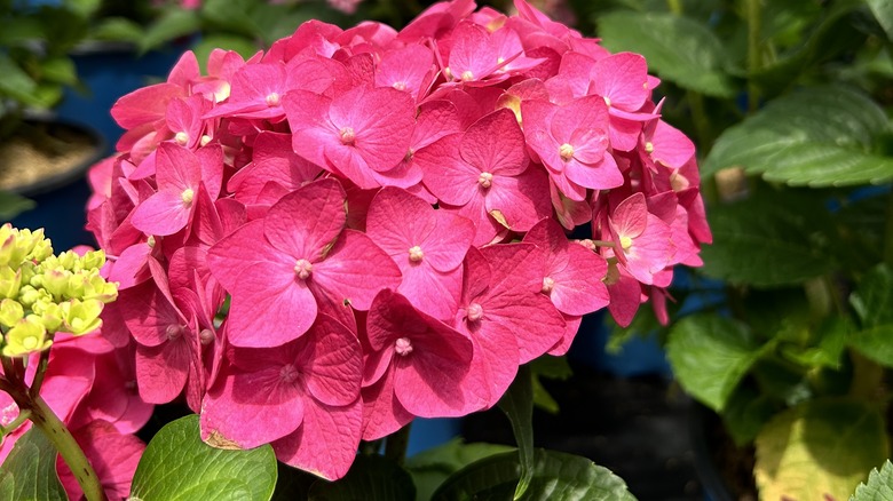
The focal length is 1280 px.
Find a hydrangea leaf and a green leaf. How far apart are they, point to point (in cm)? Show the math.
Hydrangea leaf: pixel (807, 141), depth ~ 71.0 cm
Green leaf: pixel (676, 55), depth ~ 77.5 cm
Gap in the image plane ~ 8.4 cm
Depth gap = 77.5 - 71.0 = 6.5 cm
Distance = sqrt(gap in the image plane**2 + depth gap**2) = sqrt(8.4**2 + 6.5**2) = 10.6 cm
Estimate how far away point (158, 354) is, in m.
0.560
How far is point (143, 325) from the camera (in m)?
0.556
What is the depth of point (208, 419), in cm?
53.7
